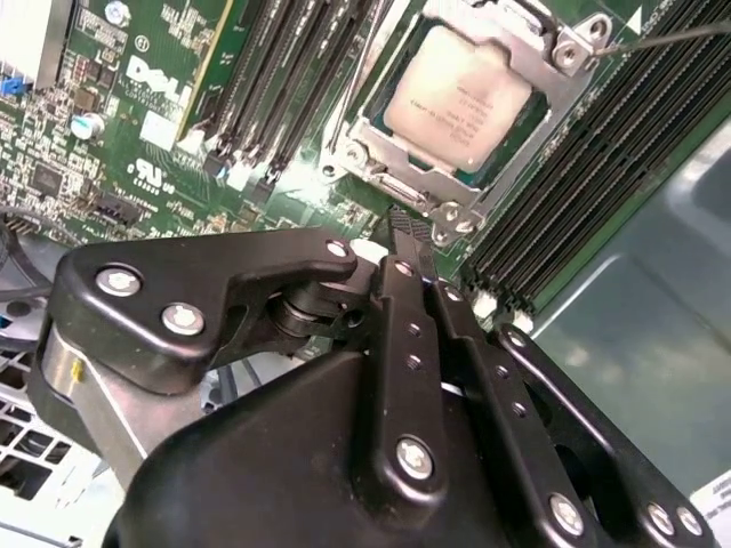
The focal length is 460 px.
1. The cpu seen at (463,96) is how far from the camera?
16.2 cm
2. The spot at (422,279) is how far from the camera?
12.6 cm
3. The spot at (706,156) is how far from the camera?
17.3 cm
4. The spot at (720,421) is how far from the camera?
12.4 cm
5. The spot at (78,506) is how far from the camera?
17.0 cm
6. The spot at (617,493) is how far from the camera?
8.6 cm
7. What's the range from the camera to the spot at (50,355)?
7.2 cm
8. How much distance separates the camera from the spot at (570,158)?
17.8 cm
